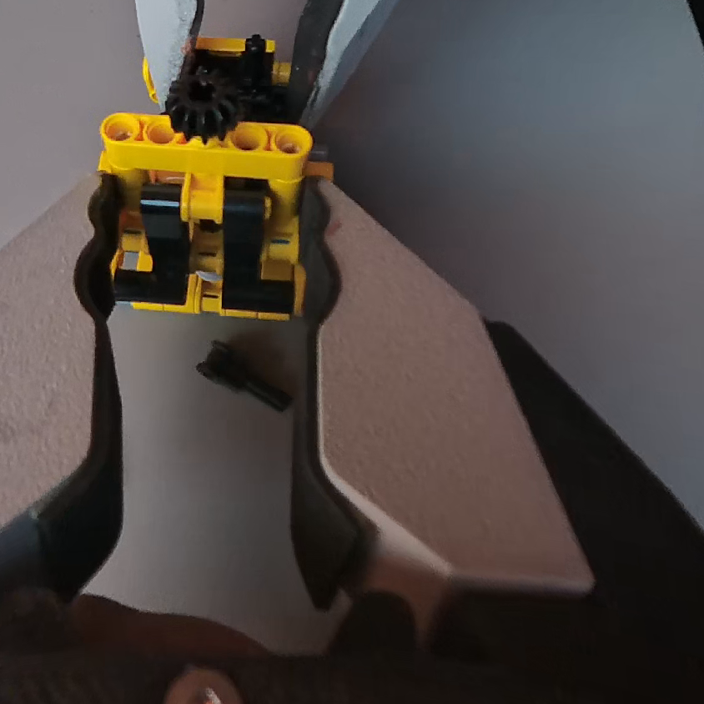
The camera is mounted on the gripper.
lens-to-spot at pixel (226, 362) distance ... 0.165 meters
the spot at pixel (247, 314) depth estimate ... 0.162 meters
closer to viewer the spot at pixel (340, 140) vs the spot at pixel (665, 504) ... The spot at pixel (665, 504)
range the spot at pixel (665, 504) to the spot at pixel (580, 457) ... 0.008 meters
Distance (the spot at pixel (247, 314), the spot at pixel (205, 54)) ... 0.064 meters
the spot at pixel (205, 54)/the spot at pixel (580, 457) farther from lens ... The spot at pixel (205, 54)
the spot at pixel (111, 514) distance from lens ... 0.078 meters
